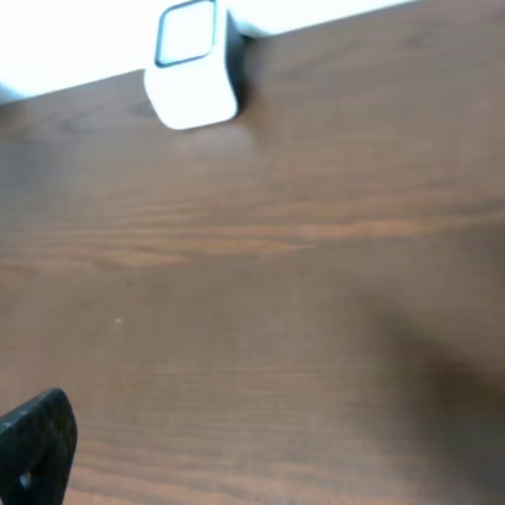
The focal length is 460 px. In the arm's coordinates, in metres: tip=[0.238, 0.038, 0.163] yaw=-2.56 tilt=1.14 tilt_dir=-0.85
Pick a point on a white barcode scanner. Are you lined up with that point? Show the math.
White barcode scanner: at (195, 70)
Spot straight below the gripper: below the image
Error right in the image ≈ -0.126 m
Error up in the image ≈ 0.378 m
Image right, in the arm's axes = (cos(yaw), sin(yaw)) = (cos(-2.56), sin(-2.56)) = (-0.836, -0.549)
Image up, in the arm's axes = (-sin(yaw), cos(yaw)) = (0.549, -0.836)
Move = error right × image right + error up × image up = -0.126 × (-0.836, -0.549) + 0.378 × (0.549, -0.836) = (0.313, -0.247) m
Goal = tip + move = (0.238, 0.038) + (0.313, -0.247) = (0.551, -0.209) m
Length of the move = √(0.313² + (-0.247)²) = 0.399 m
Lined up (within 0.02 m)? 0.399 ≥ 0.02, so no
